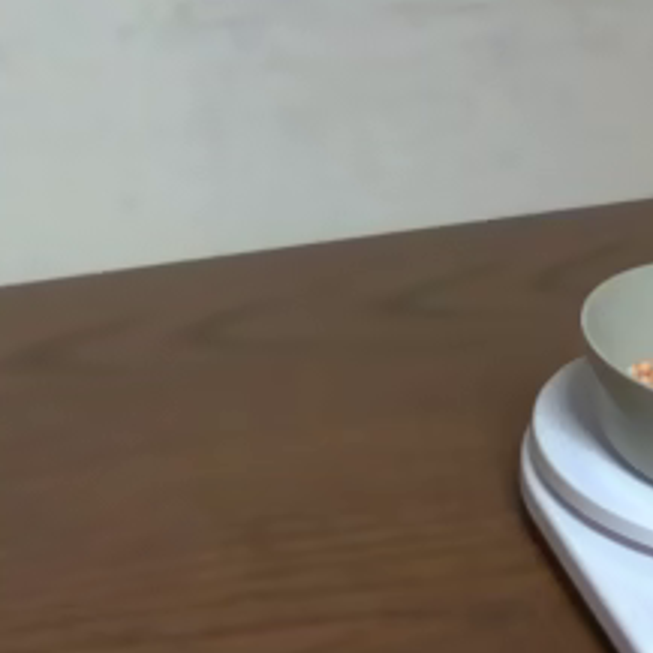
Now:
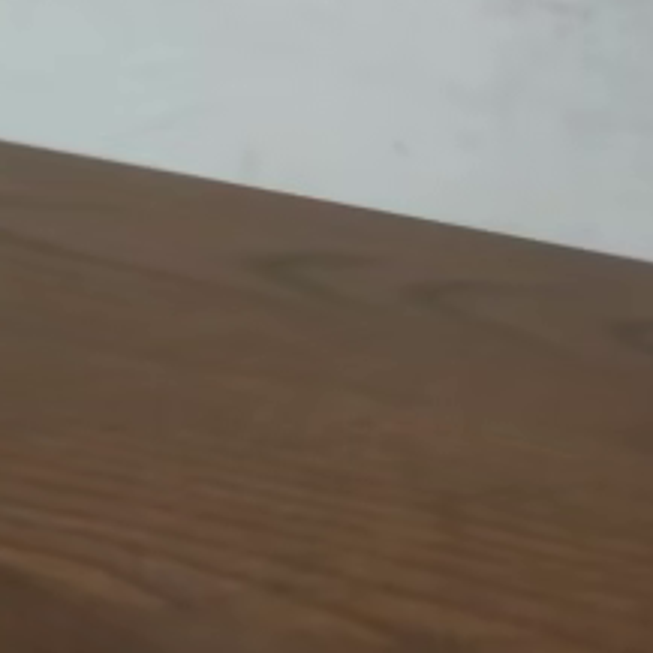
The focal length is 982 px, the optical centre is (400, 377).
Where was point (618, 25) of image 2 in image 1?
[291, 22]
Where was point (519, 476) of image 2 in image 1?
[322, 479]
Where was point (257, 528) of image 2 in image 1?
[72, 623]
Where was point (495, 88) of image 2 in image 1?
[197, 116]
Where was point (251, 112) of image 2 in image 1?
out of view
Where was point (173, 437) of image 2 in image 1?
out of view
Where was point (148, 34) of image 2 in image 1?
out of view
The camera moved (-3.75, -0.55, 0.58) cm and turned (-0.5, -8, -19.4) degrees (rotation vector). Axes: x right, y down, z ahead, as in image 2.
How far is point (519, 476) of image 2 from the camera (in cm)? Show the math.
Same point in image 1: (322, 479)
Lens distortion: small
Corrected for the turn = (322, 479) rotated by (0.5, 8, 19.4) degrees = (429, 462)
Shift in x = 429 - 519 = -90 px
Pixels from centre = 429 - 400 = 29 px
Depth = (focal length × move right - pixels from centre × move ahead) / shift = (982 × (-3.75) - 29 × 0.58) / (-90) = (-3682.5 - 16.82) / (-90) = -3699.32 / (-90) = 41.1 cm
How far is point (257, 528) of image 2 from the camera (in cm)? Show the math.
Same point in image 1: (72, 623)
Lens distortion: small
Corrected for the turn = (72, 623) rotated by (0.5, 8, 19.4) degrees = (158, 509)
Shift in x = 158 - 257 = -99 px
Pixels from centre = 158 - 400 = -242 px
Depth = (focal length × move right - pixels from centre × move ahead) / shift = (982 × (-3.75) - (-242) × 0.58) / (-99) = (-3682.5 - (-140.36)) / (-99) = -3542.14 / (-99) = 35.8 cm
